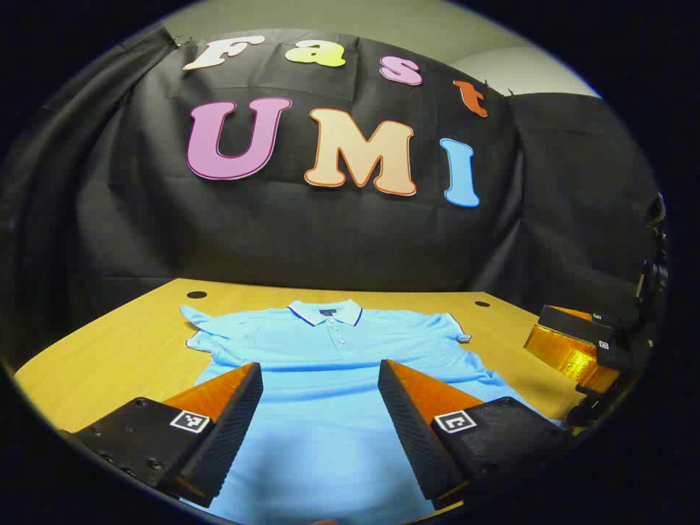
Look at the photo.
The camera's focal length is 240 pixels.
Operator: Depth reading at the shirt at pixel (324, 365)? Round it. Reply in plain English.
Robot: About 28 cm.
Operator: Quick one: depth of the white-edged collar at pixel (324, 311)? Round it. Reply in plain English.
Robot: About 51 cm from the camera.
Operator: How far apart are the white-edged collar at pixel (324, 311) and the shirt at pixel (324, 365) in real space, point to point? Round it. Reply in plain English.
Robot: Somewhere around 23 cm.
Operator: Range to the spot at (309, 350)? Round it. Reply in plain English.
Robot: It's about 34 cm away.
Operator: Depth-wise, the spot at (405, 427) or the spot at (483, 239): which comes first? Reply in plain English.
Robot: The spot at (405, 427) is the nearer one.
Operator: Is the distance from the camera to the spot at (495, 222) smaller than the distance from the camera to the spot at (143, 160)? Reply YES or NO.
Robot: NO
